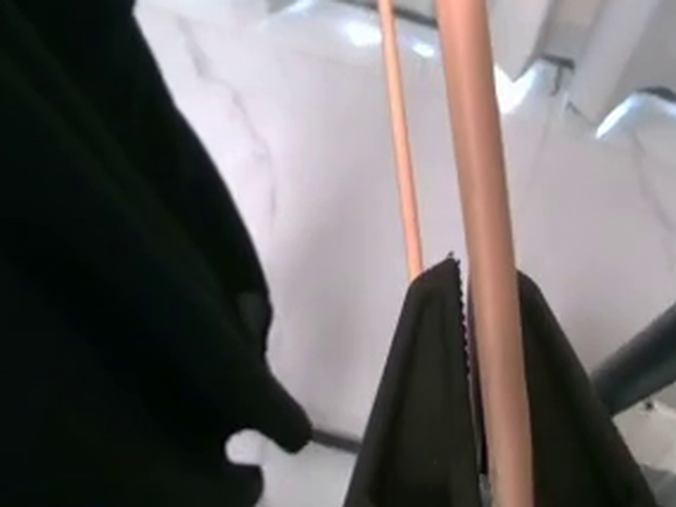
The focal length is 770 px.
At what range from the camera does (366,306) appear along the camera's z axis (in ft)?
3.684

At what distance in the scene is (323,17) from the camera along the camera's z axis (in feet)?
4.300

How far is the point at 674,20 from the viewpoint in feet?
3.387

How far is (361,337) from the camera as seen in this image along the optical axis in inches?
43.47

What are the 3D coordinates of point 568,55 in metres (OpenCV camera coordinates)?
(0.362, -0.310, 1.204)

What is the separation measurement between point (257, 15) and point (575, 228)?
0.629 m

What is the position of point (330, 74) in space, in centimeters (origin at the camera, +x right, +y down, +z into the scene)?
(-0.9, -28.8, 127.4)

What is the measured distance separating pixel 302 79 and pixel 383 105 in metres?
0.139

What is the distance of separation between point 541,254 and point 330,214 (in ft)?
1.065

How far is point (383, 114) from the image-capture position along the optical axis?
1.240 m

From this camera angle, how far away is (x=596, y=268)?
1135mm

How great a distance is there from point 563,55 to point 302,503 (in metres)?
0.786

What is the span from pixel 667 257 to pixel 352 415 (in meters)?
0.538

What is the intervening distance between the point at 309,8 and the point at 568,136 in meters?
0.477

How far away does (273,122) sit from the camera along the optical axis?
124.4 centimetres

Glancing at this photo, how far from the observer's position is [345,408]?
1067 millimetres

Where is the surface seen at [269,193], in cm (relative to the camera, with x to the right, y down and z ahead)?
(-10.2, -9.1, 119.9)

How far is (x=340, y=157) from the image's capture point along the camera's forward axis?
121.7 cm
